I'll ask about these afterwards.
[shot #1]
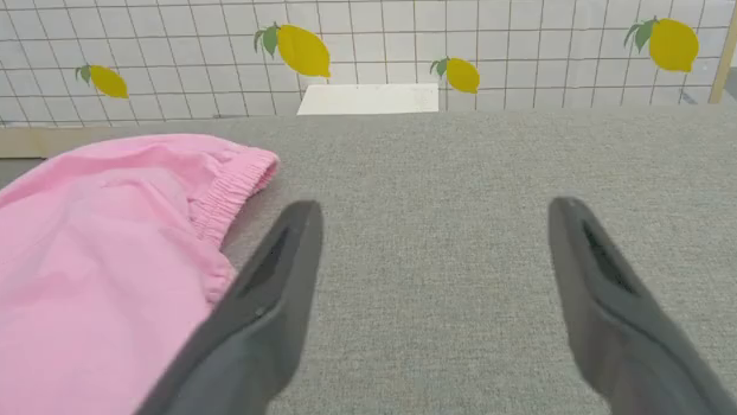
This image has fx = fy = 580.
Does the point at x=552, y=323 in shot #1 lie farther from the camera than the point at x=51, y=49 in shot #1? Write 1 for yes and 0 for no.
0
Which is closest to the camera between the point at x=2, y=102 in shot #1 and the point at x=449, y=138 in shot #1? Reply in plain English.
The point at x=449, y=138 in shot #1 is closest.
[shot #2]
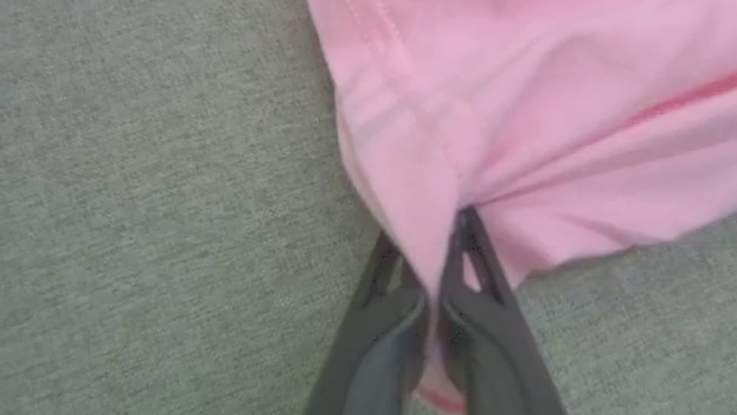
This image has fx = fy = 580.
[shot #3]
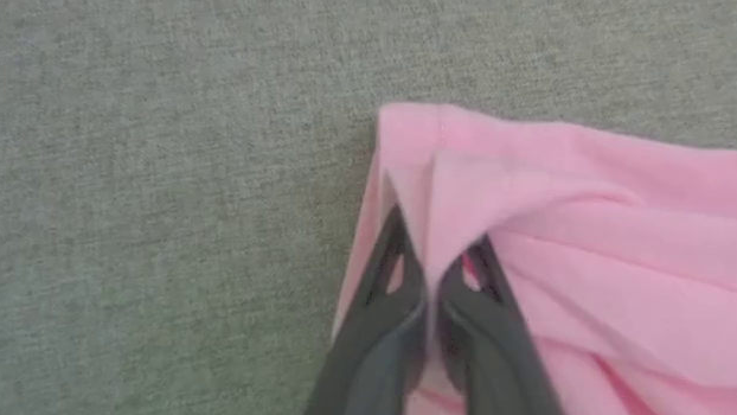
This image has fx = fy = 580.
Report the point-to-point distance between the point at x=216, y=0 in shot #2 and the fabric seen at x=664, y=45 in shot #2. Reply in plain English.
Around 12.4 cm.
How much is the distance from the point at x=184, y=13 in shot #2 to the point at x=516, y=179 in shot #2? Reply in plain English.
Roughly 10.2 cm.
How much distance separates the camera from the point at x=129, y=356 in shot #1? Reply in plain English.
That's 23.2 cm.
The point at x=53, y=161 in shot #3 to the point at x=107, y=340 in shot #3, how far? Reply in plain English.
Looks like 3.8 cm.
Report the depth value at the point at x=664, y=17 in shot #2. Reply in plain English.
Somewhere near 15.0 cm.
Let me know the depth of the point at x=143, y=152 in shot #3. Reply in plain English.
Depth: 12.4 cm.
